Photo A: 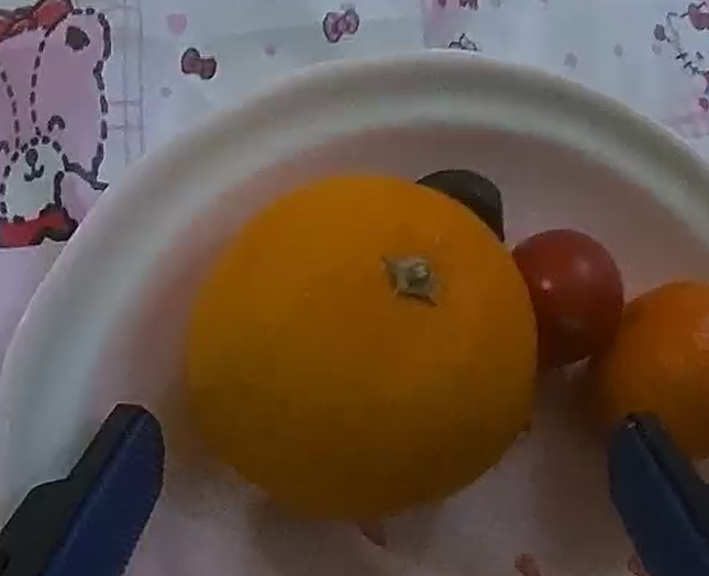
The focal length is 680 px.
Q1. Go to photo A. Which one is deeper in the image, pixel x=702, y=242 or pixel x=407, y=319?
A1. pixel x=702, y=242

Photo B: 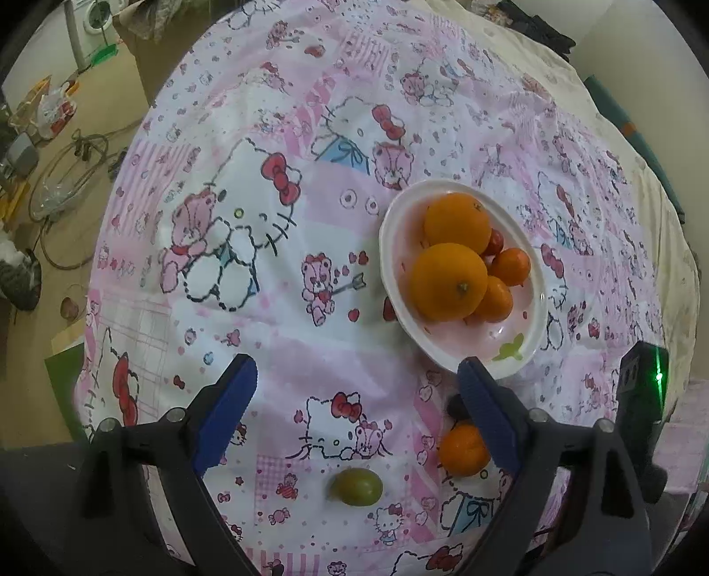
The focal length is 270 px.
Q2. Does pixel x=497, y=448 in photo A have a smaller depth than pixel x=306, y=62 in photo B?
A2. Yes.

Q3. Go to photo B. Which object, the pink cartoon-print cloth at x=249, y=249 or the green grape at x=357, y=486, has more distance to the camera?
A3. pink cartoon-print cloth

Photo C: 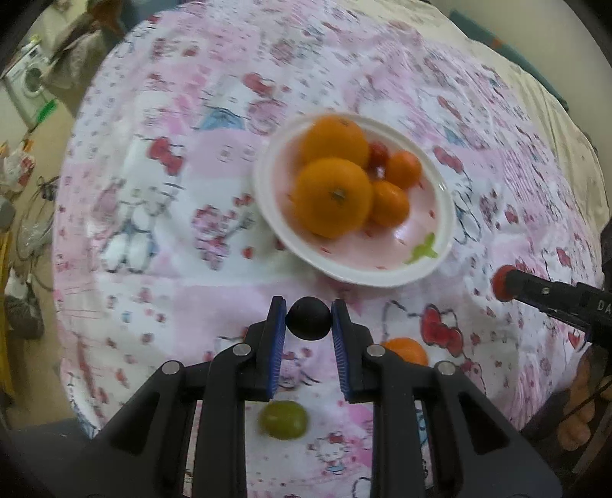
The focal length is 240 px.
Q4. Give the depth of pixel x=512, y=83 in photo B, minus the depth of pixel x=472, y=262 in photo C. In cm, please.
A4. 25.4

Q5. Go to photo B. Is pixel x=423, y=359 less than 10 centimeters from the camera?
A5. No.

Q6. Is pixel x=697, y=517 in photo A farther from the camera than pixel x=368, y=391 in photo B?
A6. No.

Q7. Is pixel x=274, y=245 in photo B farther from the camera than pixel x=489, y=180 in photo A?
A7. Yes.

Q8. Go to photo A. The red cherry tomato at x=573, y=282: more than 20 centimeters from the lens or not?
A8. No.

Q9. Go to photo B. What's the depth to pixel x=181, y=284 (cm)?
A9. 15.6

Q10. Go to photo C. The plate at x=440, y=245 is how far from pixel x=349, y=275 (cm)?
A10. 9.7

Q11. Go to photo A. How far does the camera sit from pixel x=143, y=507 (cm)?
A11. 10.4

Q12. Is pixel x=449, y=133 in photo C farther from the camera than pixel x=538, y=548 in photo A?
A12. Yes.

